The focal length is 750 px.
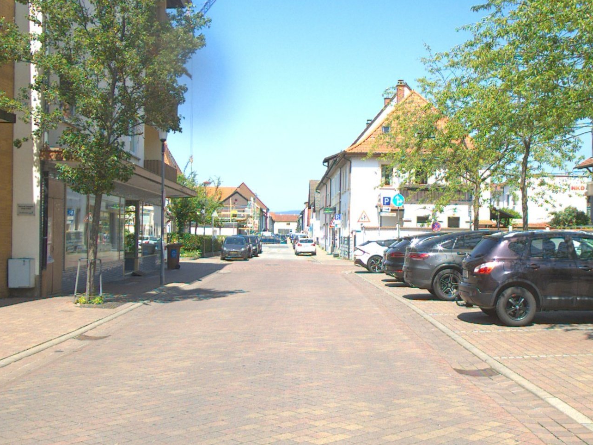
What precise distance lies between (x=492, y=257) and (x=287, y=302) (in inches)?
214

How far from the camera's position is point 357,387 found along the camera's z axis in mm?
7609

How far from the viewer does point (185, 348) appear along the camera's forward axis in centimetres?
1027

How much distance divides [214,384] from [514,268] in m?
7.03

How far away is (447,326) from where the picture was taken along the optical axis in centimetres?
1290

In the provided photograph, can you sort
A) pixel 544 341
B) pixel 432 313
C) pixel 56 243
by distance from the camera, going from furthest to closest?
pixel 56 243 → pixel 432 313 → pixel 544 341

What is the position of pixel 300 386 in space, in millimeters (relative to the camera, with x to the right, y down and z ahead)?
(41, 1582, 7575)

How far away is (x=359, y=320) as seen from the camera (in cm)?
1370

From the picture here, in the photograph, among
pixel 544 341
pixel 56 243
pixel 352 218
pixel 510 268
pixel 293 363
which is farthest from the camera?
pixel 352 218

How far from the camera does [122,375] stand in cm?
826

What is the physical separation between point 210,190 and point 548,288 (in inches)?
1655

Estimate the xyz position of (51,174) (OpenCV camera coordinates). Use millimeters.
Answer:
(-5795, -1078, 17928)

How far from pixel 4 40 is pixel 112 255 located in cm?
1077

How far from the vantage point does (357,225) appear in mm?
48827

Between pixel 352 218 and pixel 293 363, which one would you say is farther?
pixel 352 218

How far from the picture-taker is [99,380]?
8.02 metres

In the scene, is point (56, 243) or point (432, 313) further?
point (56, 243)

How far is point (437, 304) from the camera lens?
660 inches

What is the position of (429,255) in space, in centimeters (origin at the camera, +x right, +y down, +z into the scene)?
(322, 75, 1787)

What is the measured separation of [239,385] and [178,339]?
3.73 metres

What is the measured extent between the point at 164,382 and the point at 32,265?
34.0 ft

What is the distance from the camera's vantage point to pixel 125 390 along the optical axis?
24.2 ft

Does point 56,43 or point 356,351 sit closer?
point 356,351
